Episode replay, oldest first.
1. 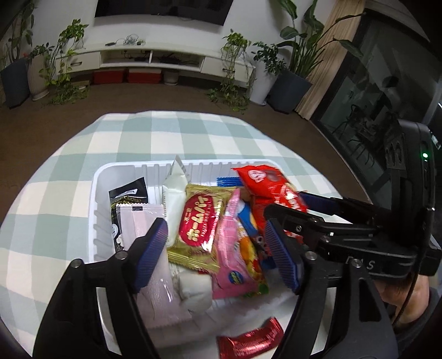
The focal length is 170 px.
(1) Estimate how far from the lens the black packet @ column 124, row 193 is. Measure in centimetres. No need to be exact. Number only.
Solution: 17
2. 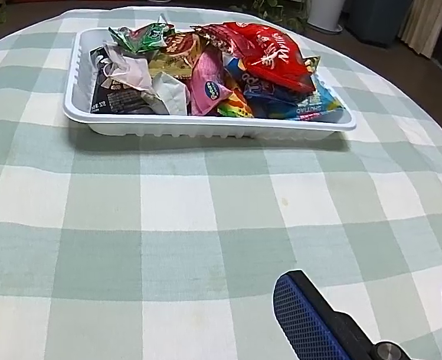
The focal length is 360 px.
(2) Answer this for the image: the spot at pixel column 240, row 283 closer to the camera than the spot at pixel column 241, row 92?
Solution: Yes.
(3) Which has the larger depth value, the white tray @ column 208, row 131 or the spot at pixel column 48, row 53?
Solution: spot at pixel column 48, row 53
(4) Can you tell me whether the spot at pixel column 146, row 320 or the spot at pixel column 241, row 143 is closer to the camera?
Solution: spot at pixel column 146, row 320
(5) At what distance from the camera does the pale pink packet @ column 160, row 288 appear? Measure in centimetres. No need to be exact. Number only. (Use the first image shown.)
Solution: 10
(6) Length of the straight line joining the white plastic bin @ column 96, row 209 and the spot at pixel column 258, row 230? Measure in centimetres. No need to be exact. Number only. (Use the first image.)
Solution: 17
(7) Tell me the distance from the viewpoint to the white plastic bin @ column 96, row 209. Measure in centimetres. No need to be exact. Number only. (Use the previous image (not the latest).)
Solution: 14
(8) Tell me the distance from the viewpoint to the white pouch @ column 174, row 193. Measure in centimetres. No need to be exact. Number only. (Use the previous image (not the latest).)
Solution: 17
